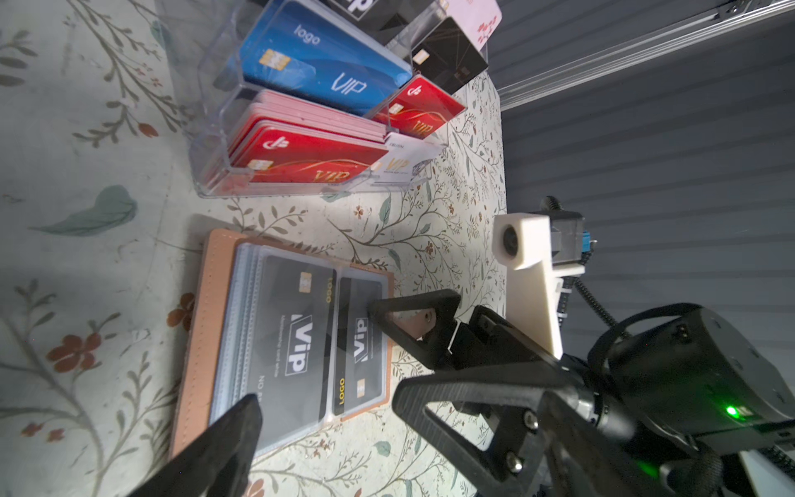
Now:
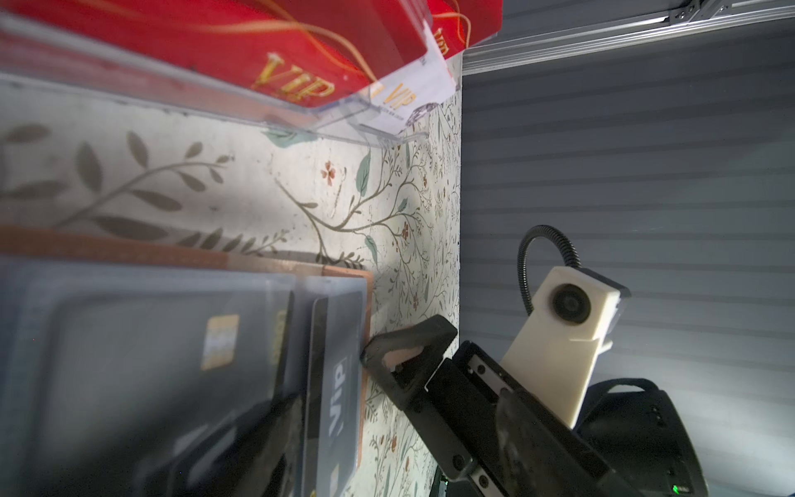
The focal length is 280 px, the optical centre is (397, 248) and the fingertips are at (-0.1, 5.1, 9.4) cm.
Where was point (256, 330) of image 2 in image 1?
[319, 282]
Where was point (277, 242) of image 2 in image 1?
[328, 249]
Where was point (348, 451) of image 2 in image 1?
[373, 378]
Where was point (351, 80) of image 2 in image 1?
[357, 168]
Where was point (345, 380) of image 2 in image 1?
[366, 330]
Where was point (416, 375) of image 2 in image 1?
[431, 336]
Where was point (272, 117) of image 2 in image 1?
[325, 188]
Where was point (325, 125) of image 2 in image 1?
[352, 187]
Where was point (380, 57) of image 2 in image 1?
[367, 158]
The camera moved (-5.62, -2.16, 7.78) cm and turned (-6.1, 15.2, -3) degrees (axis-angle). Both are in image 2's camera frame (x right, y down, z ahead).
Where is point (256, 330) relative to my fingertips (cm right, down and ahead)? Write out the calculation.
Same point in image 1: (319, 282)
Lens distortion: small
With the camera's turn undone = (319, 282) rotated by (6.1, -15.2, 3) degrees = (230, 247)
Disparity in y = 247 − 330 = -83 px
Pixels from centre = 247 − 248 = -1 px
Depth = (focal length × move down − pixels from centre × move ahead) / disparity = (280 × (-2.16) − (-1) × 7.78) / (-83) = (-604.8 − (-7.78)) / (-83) = -597.02 / (-83) = 7.2 cm
Right of the camera = (x − centre x) × depth / focal length = (256 − 397) × 7.2 / 280 = -3.6 cm
Down from the camera = (y − centre y) × depth / focal length = (330 − 248) × 7.2 / 280 = 2.1 cm
Offset = (right, down, depth) − fingertips = (-3.6, 2.1, 7.2) − (-0.1, 5.1, 9.4) = (-3.5, -3.0, -2.2) cm
Would closing now pinch that exact spot? no
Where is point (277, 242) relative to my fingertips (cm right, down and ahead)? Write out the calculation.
Same point in image 1: (328, 249)
Lens distortion: small
With the camera's turn undone = (328, 249) rotated by (6.1, -15.2, 3) degrees = (242, 211)
Disparity in x = 242 − 277 = -35 px
Pixels from centre = 242 − 397 = -155 px
Depth = (focal length × move right − pixels from centre × move ahead) / disparity = (280 × (-5.62) − (-155) × 7.78) / (-35) = (-1573.6 − (-1205.9)) / (-35) = -367.7 / (-35) = 10.5 cm
Right of the camera = (x − centre x) × depth / focal length = (277 − 397) × 10.5 / 280 = -4.5 cm
Down from the camera = (y − centre y) × depth / focal length = (242 − 248) × 10.5 / 280 = -0.2 cm
Offset = (right, down, depth) − fingertips = (-4.5, -0.2, 10.5) − (-0.1, 5.1, 9.4) = (-4.4, -5.3, 1.1) cm
Would closing now pinch that exact spot? no
